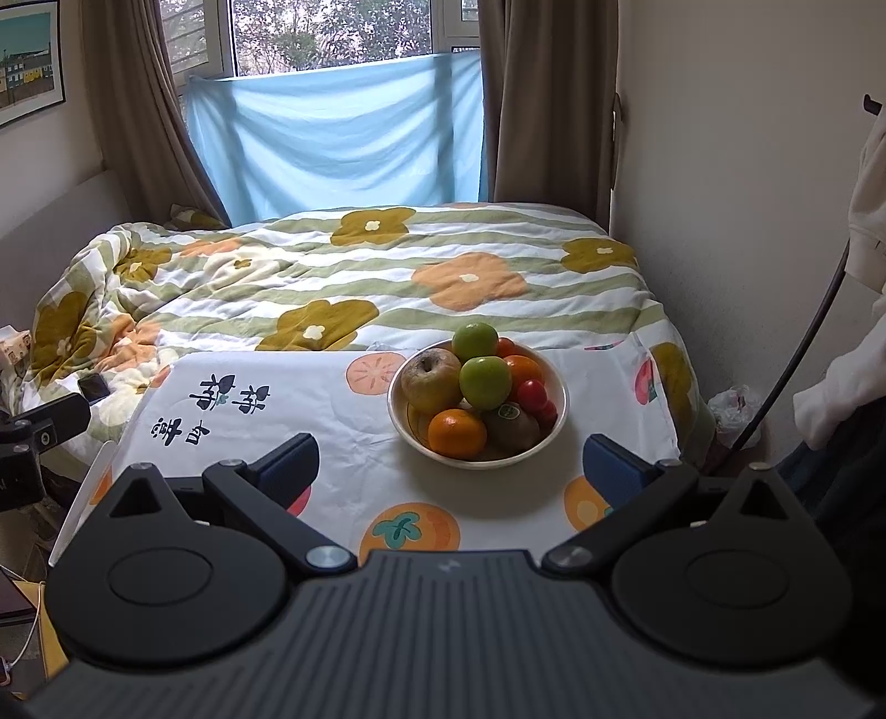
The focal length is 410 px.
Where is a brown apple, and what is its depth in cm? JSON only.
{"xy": [431, 381], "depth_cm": 43.7}
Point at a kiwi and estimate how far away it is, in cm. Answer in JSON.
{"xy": [513, 423], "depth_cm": 41.2}
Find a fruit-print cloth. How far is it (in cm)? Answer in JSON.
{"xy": [333, 410], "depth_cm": 49.2}
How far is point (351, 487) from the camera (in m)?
0.40
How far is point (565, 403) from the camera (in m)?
0.44
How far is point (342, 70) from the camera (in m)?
1.40
